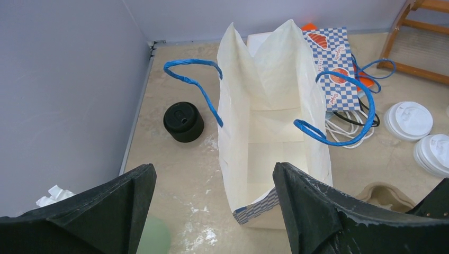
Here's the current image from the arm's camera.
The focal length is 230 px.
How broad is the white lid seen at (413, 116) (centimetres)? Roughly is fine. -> 8 cm
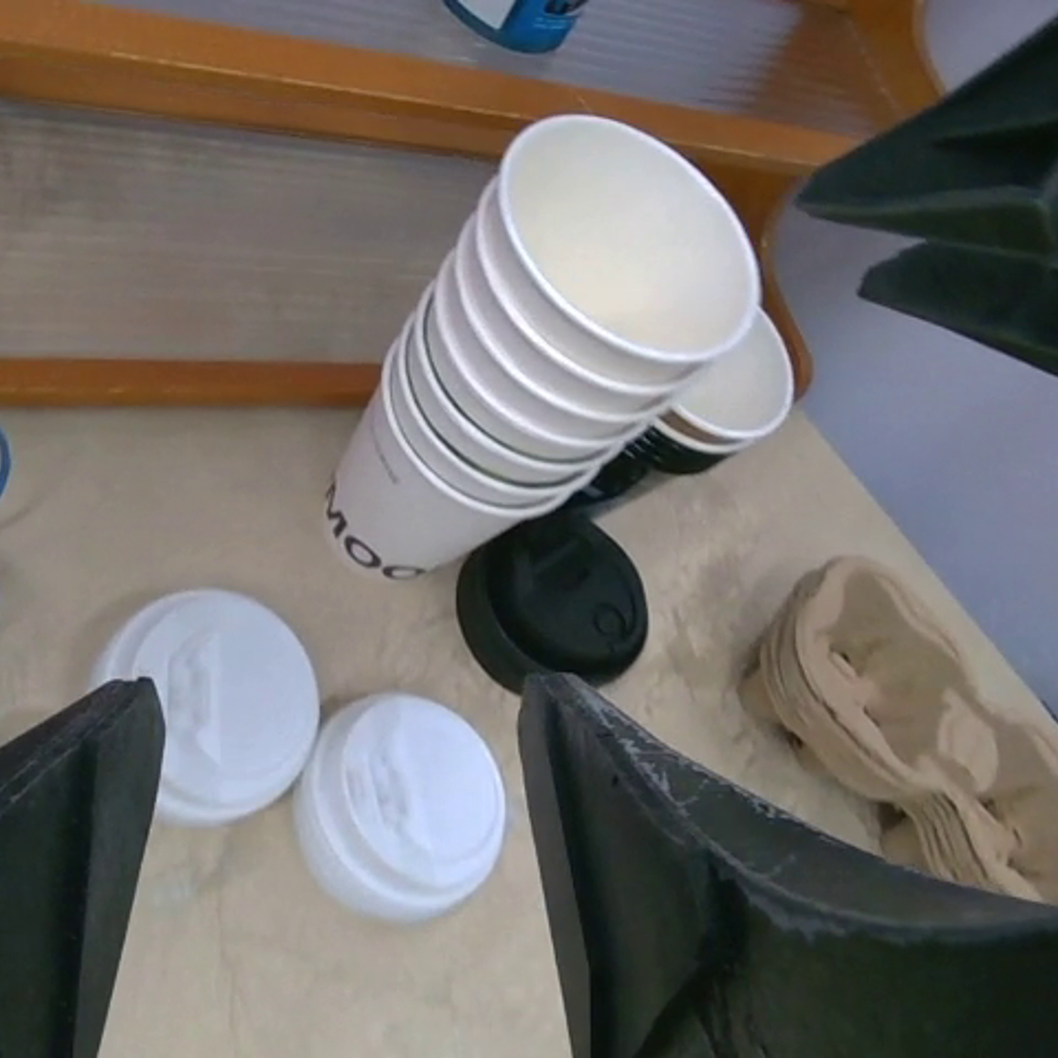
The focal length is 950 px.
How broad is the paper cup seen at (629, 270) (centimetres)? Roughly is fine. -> 9 cm
